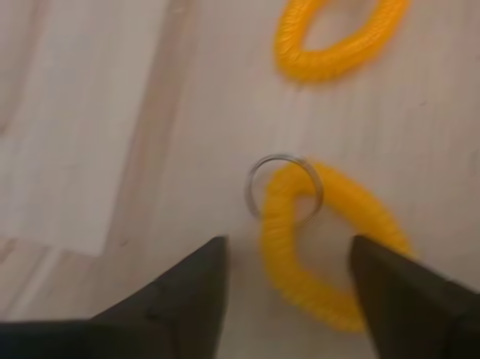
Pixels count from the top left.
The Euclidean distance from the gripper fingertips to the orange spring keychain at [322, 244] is 14 mm.
